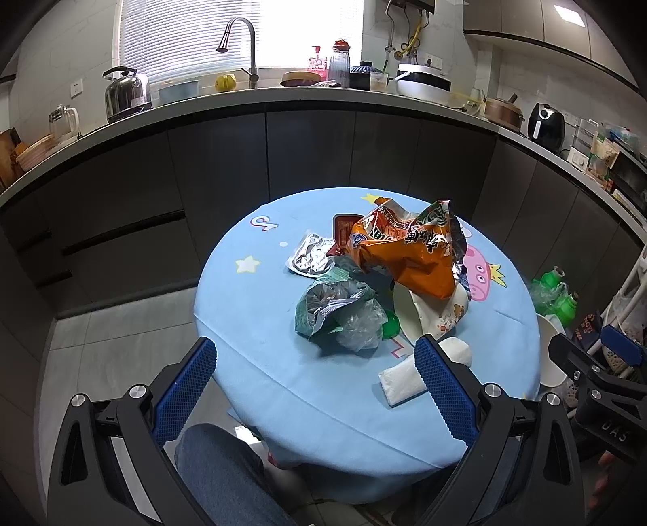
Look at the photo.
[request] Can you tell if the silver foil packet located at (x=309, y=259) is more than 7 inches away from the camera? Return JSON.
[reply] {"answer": true}
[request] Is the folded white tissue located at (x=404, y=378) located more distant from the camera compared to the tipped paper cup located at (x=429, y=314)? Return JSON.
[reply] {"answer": false}
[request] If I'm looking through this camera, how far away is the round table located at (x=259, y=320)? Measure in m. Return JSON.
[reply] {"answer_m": 0.288}
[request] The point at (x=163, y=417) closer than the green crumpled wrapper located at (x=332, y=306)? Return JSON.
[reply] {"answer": true}
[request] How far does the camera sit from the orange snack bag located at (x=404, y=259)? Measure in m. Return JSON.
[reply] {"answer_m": 0.249}
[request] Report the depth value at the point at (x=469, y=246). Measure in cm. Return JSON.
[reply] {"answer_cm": 42.0}
